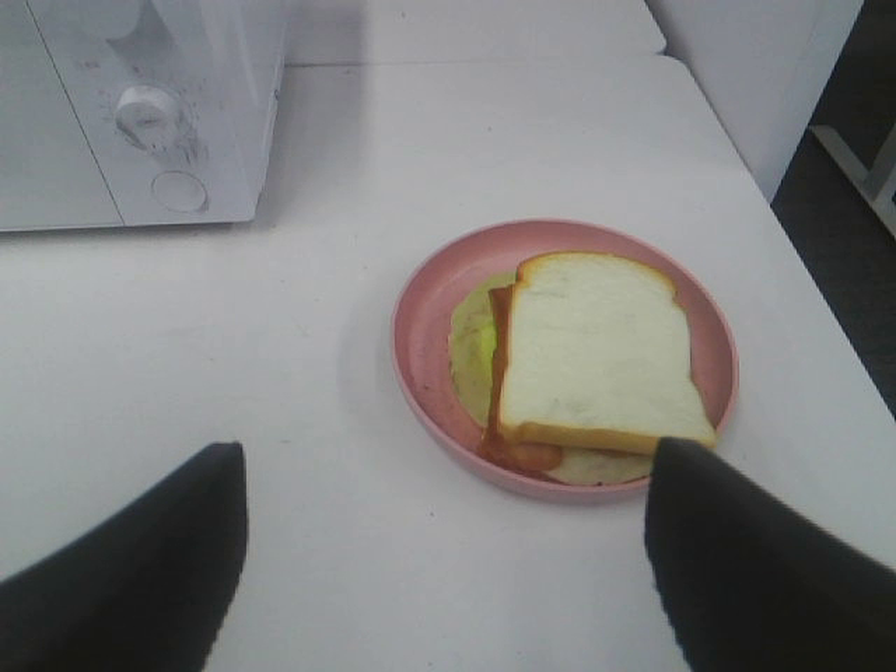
The arm's lateral step to align the jaws with the pink plate seen at (x=490, y=251) is 3.8 centimetres to the right.
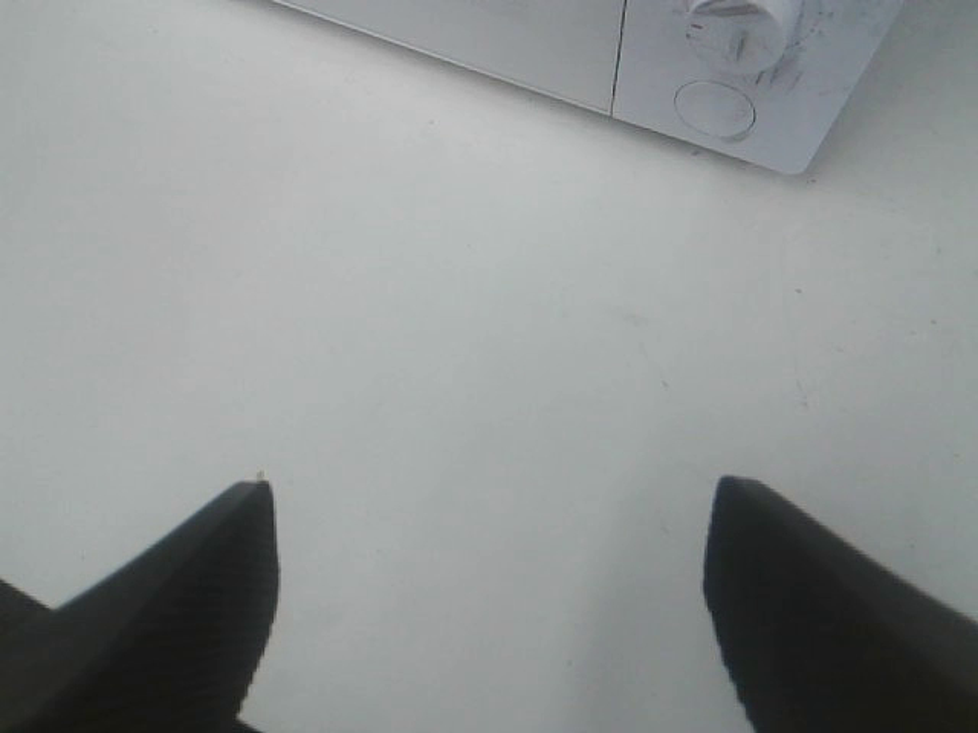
The arm's lateral step to align the jaws with the microwave seen at (x=749, y=80) is 11.0 centimetres to the right.
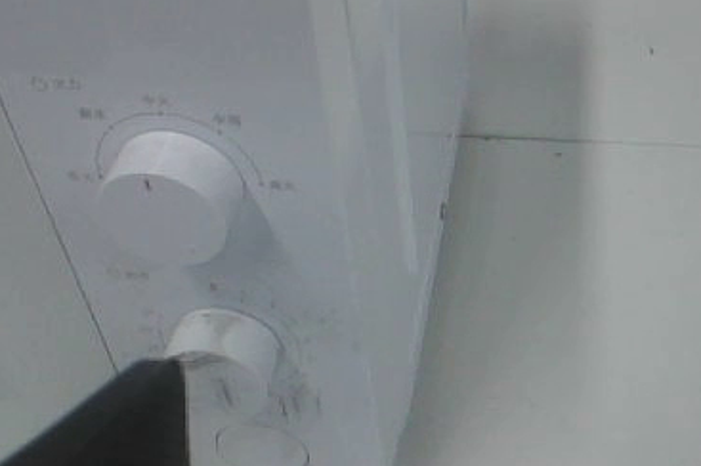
The arm's lateral step to align the jaws with the microwave seen at (x=155, y=8) is 7.2 centimetres to the left.
